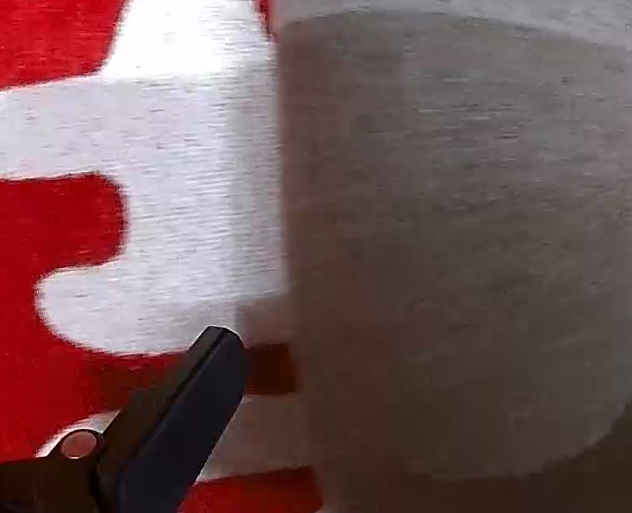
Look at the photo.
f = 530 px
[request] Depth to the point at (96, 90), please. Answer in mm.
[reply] 124 millimeters.
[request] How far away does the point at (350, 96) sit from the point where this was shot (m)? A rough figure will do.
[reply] 0.11 meters.
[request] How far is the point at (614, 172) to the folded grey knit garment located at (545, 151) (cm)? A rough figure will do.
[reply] 2 centimeters.
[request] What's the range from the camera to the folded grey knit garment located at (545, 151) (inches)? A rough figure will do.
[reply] 4 inches.
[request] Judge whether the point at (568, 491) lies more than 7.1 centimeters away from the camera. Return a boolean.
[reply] True
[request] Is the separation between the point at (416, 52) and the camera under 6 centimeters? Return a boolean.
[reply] False
